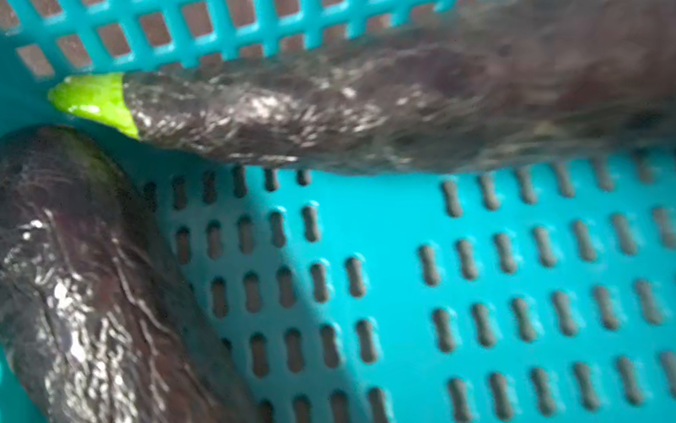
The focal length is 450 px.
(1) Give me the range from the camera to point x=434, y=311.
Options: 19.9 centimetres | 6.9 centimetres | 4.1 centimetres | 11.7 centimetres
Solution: 11.7 centimetres
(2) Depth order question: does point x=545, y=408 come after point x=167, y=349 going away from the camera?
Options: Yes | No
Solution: Yes
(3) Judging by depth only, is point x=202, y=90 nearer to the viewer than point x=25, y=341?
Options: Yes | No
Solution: No
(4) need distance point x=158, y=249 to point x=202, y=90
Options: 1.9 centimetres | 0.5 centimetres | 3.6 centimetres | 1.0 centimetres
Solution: 3.6 centimetres
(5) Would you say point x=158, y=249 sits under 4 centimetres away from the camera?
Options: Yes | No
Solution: No
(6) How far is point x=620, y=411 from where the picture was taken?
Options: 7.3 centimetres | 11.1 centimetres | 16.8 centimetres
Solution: 11.1 centimetres
